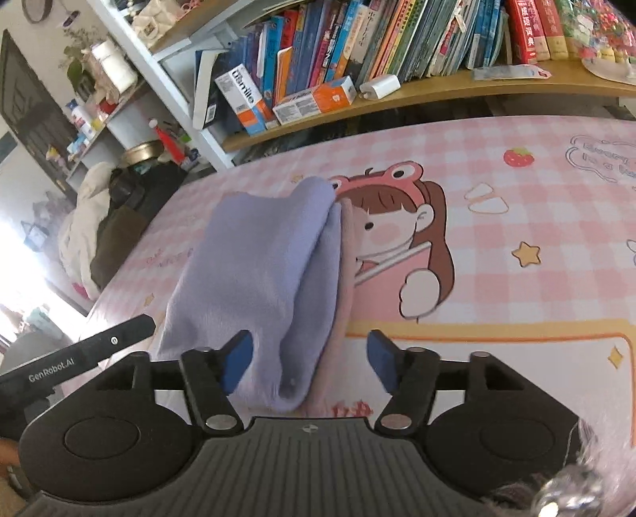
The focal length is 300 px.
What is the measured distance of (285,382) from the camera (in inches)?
6.82

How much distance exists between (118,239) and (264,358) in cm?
59.5

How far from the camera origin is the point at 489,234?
21.7 centimetres

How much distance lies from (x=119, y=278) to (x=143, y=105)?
2.133 feet

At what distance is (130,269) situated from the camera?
536mm

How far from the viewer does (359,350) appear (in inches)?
8.34

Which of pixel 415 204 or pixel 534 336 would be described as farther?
pixel 415 204

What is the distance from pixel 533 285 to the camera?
0.560 ft

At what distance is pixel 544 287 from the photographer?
0.164 metres

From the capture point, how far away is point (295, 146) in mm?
599

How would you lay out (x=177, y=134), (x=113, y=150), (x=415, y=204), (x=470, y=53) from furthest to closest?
(x=113, y=150) > (x=177, y=134) > (x=470, y=53) > (x=415, y=204)

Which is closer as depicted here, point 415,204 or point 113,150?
point 415,204

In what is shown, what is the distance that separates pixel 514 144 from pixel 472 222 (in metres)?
0.141

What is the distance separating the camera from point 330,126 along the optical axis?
60.8 cm

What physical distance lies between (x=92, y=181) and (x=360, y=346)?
92.4 centimetres

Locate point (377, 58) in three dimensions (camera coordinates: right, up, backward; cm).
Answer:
(11.3, 34.0, -39.2)

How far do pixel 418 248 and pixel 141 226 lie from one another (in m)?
0.613

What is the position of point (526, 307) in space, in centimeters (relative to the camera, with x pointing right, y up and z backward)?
(15.2, -2.9, -16.5)

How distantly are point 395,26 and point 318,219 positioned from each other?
36.4cm

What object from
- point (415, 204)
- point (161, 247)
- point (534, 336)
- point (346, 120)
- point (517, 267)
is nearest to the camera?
point (534, 336)

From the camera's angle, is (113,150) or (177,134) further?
(113,150)

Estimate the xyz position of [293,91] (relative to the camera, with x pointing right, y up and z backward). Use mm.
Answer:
(-28, 330, -495)

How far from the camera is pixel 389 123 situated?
0.554m
